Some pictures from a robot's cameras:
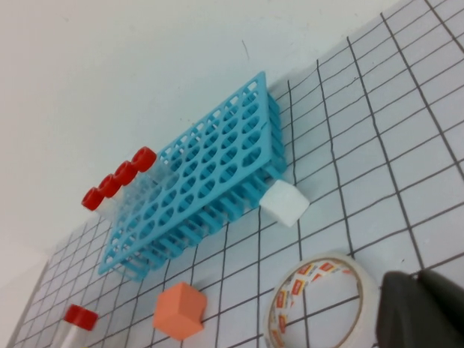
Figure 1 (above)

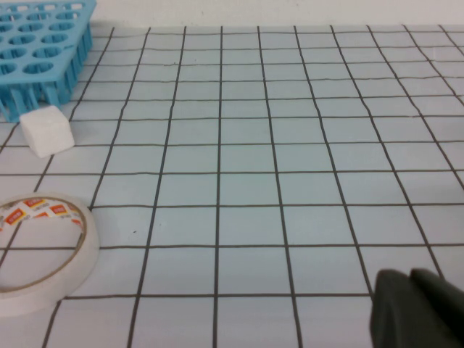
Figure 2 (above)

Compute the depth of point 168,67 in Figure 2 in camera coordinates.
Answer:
471 mm
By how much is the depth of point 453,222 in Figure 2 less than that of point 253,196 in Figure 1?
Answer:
138 mm
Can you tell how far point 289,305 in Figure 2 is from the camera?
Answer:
259 mm
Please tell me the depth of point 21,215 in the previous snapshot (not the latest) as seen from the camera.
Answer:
878 mm
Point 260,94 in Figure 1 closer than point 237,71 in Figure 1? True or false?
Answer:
true
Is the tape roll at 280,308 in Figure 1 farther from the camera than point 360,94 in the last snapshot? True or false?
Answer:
false
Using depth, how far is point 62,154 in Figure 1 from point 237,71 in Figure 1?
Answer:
343 mm
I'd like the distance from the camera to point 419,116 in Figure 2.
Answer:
409 mm
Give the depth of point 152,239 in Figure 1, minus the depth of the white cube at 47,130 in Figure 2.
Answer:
131 mm
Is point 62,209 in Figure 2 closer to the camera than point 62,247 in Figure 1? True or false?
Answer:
true
